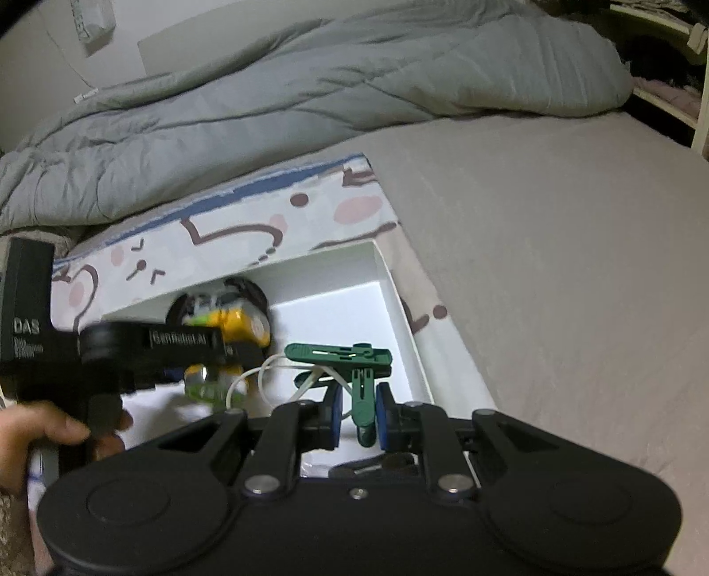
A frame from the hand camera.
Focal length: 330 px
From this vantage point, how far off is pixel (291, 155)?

Somewhere near 22.4 inches.

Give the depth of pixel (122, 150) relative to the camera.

21.2 inches, roughly.

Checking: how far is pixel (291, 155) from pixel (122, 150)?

They're about 16.3 inches apart.

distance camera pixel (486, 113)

I'd say 24.2 inches.

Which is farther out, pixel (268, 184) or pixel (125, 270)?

That would be pixel (268, 184).

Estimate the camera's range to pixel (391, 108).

Around 22.5 inches.

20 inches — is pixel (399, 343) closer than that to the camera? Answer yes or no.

Yes.

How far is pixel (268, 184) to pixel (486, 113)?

Approximately 20.2 inches.

